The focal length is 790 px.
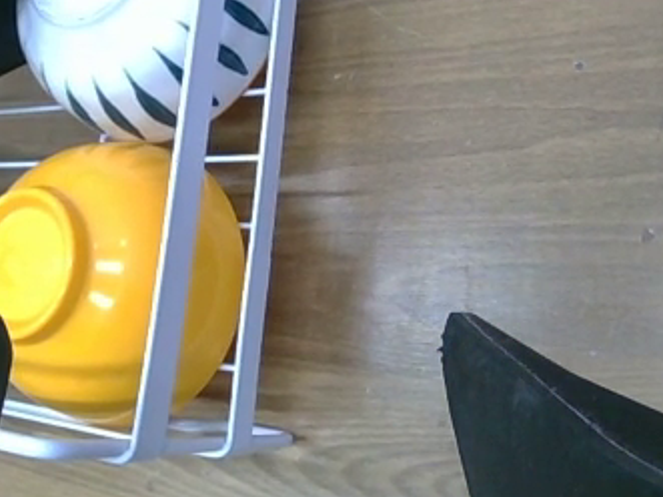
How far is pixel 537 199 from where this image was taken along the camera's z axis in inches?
11.63

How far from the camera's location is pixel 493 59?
31.1cm

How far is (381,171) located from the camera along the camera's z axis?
32.2cm

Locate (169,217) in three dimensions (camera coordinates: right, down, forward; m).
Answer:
(-0.048, -0.009, 0.230)

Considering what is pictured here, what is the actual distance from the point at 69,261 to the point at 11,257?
0.095ft

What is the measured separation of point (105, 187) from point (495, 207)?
14.3 cm

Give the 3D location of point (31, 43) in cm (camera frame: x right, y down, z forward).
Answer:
(-11.6, -7.9, 29.1)

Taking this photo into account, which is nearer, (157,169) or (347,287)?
(157,169)

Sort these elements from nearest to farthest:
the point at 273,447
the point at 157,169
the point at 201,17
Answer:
the point at 201,17 < the point at 157,169 < the point at 273,447

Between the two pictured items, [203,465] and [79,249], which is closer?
[79,249]

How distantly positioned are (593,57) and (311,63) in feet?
0.38

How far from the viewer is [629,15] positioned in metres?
0.29

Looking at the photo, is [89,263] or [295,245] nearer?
[89,263]

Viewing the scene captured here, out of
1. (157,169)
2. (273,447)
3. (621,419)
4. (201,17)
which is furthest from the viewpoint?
(273,447)

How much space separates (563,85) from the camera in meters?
0.30

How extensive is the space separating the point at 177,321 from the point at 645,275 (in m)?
0.16

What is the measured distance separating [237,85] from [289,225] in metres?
0.07

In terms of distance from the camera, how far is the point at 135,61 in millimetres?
271

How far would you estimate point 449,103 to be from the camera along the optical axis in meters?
0.32

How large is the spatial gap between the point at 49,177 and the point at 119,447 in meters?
0.10

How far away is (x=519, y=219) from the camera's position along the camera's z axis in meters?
0.30

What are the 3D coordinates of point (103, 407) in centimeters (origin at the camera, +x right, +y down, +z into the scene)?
(-7.9, 5.5, 26.7)

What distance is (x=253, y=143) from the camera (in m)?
0.35
